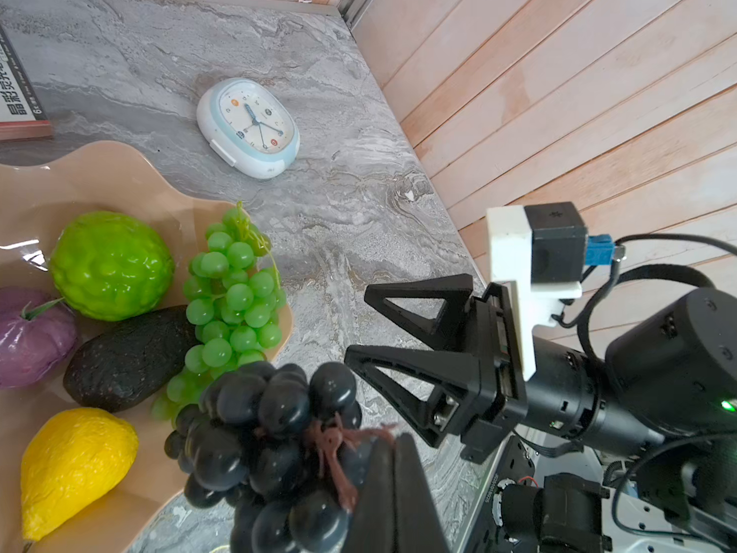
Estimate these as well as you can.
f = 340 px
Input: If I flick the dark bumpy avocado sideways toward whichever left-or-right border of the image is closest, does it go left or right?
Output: left
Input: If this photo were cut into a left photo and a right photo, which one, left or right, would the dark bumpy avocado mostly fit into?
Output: left
